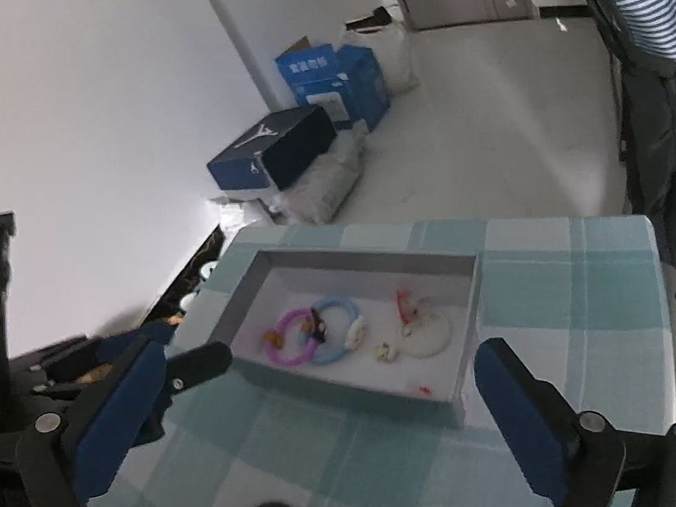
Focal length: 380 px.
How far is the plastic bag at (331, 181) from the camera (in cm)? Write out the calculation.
Physical size ≈ 14.2 cm
Endpoints: (312, 162), (346, 196)
Size in the image = √((346 − 312)² + (196 − 162)²) = 48 px
Distance = focal length × physical size / size in the image = 380 × 14.2 / 48 = 112.4 cm
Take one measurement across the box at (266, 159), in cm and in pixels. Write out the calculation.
Physical size ≈ 40.2 cm
Endpoints: (224, 191), (326, 114)
Size in the image = √((326 − 224)² + (191 − 114)²) = 128 px
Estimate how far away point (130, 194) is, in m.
0.962
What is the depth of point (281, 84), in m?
1.411
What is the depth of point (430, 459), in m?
0.198
